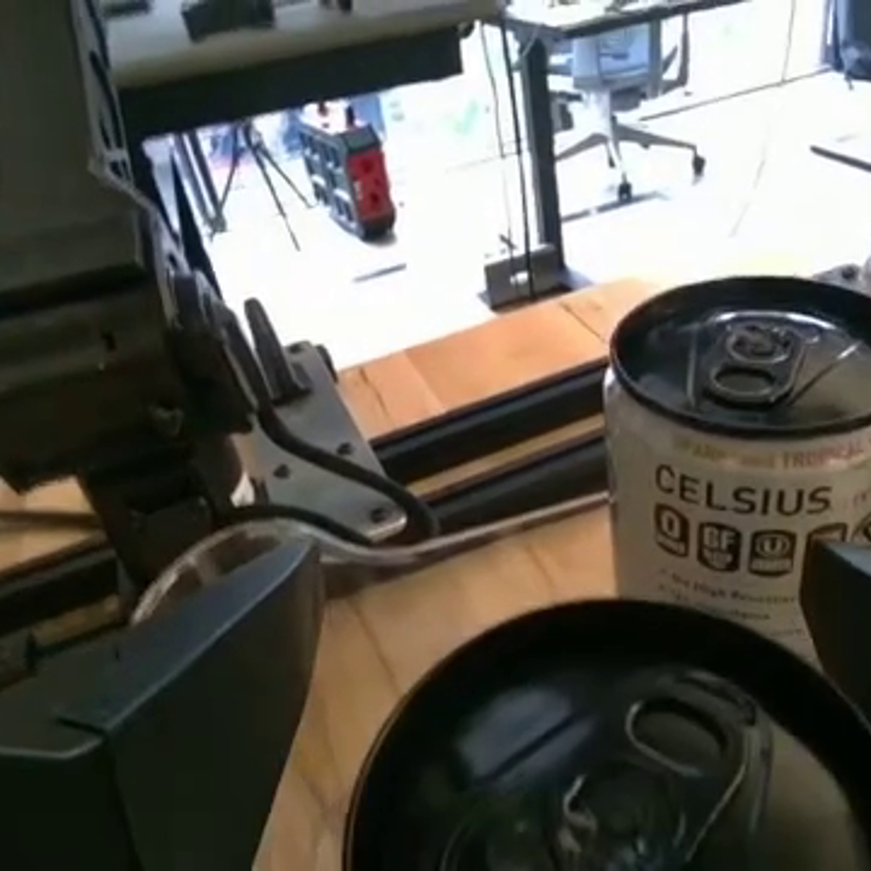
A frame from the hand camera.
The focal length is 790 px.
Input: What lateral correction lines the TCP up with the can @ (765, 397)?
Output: About 0.051 metres to the right.
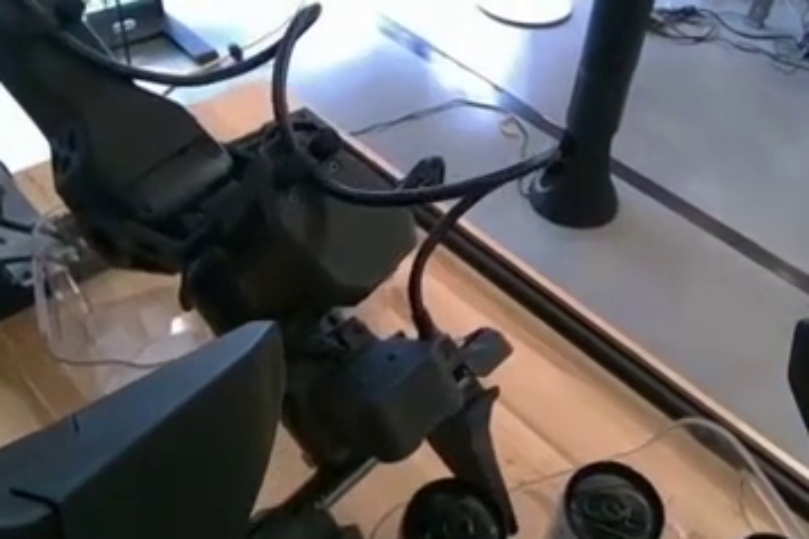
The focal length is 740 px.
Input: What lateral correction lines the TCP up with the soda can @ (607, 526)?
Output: About 0.057 metres to the right.
